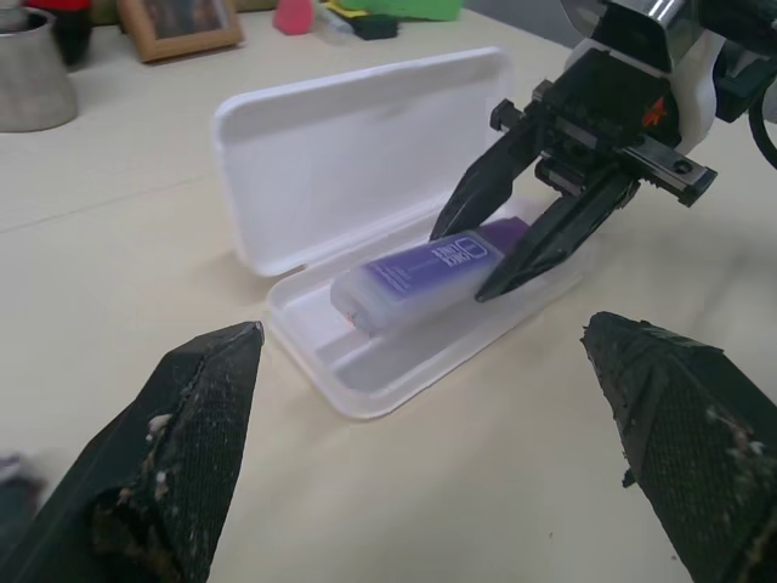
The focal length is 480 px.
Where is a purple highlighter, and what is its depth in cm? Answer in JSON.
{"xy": [386, 294], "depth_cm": 20.4}
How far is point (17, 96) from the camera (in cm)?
35.5
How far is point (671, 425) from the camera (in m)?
0.073
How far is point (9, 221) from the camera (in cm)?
29.3
